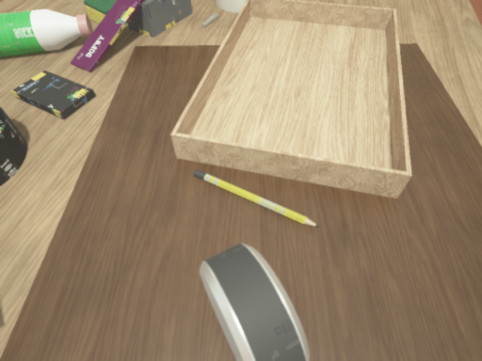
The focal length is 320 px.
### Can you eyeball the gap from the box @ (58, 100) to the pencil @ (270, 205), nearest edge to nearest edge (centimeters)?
roughly 19 cm

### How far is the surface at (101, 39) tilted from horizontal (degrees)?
roughly 23 degrees

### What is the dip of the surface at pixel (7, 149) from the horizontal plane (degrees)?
roughly 90 degrees

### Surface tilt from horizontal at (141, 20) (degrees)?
roughly 90 degrees

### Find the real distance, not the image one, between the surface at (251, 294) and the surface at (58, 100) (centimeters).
roughly 36 cm

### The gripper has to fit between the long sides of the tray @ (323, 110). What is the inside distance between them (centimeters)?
roughly 22 cm

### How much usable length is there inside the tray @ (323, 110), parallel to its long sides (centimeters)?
roughly 32 cm

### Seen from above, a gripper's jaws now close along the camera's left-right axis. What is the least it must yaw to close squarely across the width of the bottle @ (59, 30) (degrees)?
roughly 79 degrees

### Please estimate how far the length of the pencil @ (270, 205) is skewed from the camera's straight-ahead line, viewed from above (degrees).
roughly 59 degrees

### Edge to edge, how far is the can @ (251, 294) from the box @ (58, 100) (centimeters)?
roughly 28 cm

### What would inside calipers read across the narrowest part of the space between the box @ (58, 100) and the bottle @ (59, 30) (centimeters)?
roughly 6 cm

